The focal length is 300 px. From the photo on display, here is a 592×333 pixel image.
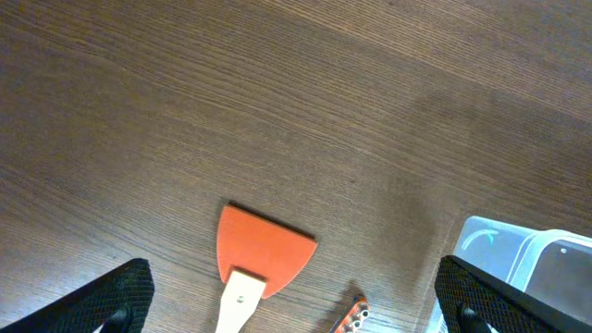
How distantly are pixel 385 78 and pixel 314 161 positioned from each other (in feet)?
0.347

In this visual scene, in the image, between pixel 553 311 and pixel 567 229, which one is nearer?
pixel 553 311

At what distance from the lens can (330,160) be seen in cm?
29.5

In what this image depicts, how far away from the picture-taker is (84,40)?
0.287 m

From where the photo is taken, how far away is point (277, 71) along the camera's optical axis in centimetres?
29.0

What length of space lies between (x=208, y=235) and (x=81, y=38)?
0.227 m

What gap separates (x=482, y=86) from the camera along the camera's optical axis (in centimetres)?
29.2

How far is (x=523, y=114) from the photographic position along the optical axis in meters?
0.294

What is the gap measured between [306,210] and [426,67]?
0.597 feet

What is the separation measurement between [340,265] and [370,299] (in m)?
0.047

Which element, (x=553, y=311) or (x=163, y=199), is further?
(x=163, y=199)

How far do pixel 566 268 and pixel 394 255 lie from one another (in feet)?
0.581

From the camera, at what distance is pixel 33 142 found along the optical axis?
0.959ft

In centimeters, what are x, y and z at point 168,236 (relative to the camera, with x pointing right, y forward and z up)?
(-12.8, 29.8, -6.9)

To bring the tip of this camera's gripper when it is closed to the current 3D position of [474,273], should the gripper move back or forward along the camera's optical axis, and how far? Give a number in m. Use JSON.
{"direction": "back", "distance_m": 0.017}

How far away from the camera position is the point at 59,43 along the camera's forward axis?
0.943ft

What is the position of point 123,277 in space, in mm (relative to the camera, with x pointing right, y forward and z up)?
(-47, 80, -30)

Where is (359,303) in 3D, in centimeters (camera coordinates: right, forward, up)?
(6.2, 29.8, -13.6)

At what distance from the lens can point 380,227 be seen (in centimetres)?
29.9

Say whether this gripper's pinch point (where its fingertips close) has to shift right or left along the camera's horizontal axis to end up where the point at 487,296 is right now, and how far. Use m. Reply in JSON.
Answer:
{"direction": "right", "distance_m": 0.047}

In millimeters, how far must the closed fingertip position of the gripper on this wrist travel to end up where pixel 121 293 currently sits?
48

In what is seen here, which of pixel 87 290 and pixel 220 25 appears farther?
pixel 220 25

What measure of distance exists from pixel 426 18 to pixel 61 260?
1.424ft

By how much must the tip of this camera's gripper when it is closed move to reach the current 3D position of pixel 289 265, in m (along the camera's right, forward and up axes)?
(-0.007, 0.199, -0.063)

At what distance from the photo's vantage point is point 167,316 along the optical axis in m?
0.303
